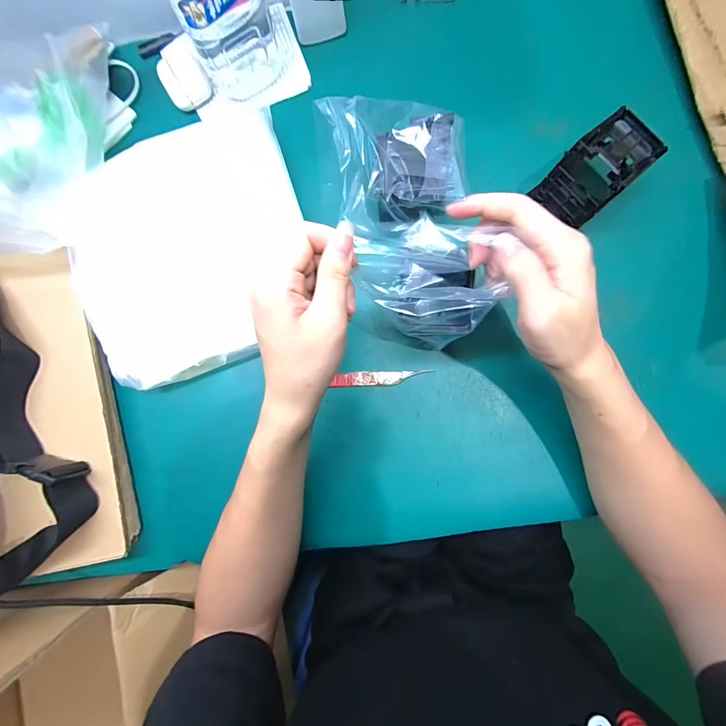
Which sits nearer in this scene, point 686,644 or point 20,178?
point 686,644

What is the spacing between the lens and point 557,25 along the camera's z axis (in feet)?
1.161

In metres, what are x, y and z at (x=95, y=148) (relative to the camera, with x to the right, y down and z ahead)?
(-0.257, -0.206, 0.323)

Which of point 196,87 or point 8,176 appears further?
point 196,87

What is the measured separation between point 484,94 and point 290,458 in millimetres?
438

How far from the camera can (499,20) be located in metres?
0.364

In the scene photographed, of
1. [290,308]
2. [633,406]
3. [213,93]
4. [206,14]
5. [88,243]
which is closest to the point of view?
[290,308]

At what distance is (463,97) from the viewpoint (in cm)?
37.8

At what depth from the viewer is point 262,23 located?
31.2 centimetres

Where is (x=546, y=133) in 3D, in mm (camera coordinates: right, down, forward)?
(190, -238, 348)

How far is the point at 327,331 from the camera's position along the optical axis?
0.204 metres

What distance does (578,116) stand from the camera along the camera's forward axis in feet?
1.139

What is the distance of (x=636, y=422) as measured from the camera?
24.2 centimetres

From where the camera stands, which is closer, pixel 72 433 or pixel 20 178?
pixel 20 178

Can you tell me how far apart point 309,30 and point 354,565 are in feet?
1.974

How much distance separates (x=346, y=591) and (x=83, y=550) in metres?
0.273

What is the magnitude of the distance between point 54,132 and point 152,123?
9.3 centimetres

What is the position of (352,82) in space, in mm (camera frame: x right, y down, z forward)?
(-12, -316, 379)

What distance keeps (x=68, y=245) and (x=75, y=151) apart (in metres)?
0.087

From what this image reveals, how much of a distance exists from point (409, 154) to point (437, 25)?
213mm

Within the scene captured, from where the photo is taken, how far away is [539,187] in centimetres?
32.2

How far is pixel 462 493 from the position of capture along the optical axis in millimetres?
337

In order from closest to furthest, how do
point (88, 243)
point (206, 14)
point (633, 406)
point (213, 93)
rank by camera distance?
1. point (633, 406)
2. point (206, 14)
3. point (88, 243)
4. point (213, 93)
